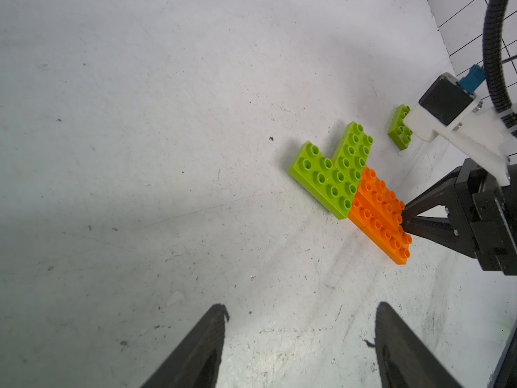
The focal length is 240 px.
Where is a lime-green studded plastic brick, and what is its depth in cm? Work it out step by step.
Pixel: (313, 171)
Edges: (298, 155), (351, 205)
Span in the image = √((351 - 298)² + (205 - 155)²) = 73 px
Actual span ≈ 6.1 cm
Distance from the camera = focal length × actual span / span in the image = 240 × 6.1 / 73 = 20.1 cm
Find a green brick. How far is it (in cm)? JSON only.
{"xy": [353, 150], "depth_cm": 22.4}
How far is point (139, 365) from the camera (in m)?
0.116
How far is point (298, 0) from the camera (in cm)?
27.7
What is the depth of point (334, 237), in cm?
21.1
